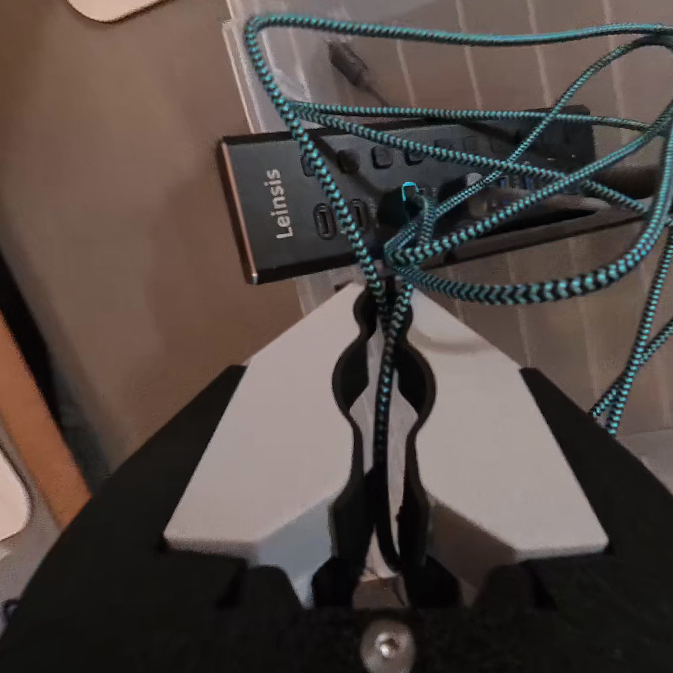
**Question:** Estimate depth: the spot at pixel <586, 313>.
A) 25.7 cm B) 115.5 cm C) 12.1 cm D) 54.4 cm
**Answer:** A) 25.7 cm

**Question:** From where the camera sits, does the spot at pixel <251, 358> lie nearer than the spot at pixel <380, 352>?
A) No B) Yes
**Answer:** B) Yes

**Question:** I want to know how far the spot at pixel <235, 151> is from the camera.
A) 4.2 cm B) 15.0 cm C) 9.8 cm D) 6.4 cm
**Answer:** B) 15.0 cm

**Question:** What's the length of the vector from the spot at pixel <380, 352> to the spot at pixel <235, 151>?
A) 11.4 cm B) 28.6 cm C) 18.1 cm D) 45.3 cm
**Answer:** A) 11.4 cm

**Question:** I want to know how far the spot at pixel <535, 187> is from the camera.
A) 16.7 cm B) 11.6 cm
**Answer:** A) 16.7 cm

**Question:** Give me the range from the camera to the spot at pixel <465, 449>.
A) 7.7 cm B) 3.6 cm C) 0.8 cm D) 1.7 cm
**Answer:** A) 7.7 cm

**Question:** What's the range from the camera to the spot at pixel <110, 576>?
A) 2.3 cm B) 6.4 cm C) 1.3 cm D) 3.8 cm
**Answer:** B) 6.4 cm

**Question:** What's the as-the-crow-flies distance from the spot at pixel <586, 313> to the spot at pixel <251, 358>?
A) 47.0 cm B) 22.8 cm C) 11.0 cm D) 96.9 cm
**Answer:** B) 22.8 cm

